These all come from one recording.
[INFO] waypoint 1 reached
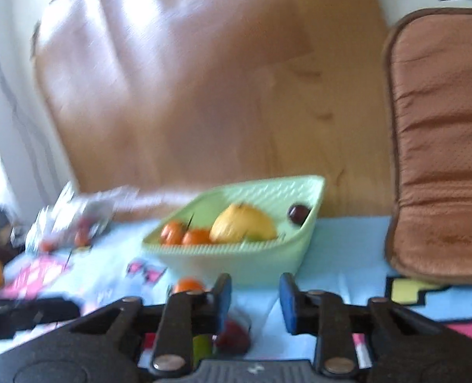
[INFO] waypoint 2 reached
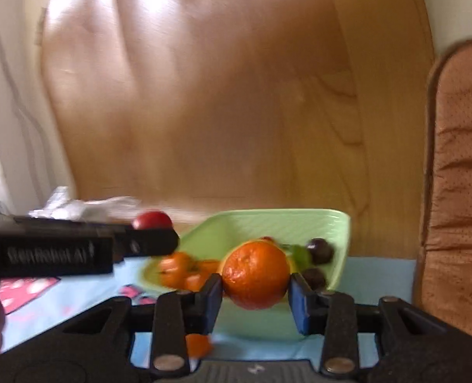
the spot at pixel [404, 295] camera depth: 0.213 m
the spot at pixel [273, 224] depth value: 0.340 m
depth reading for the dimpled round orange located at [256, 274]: 0.130 m
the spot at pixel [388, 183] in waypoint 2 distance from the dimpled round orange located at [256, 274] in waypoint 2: 0.233 m
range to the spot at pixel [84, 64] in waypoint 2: 0.474 m
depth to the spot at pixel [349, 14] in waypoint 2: 0.226 m
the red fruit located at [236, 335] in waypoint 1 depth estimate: 0.175 m
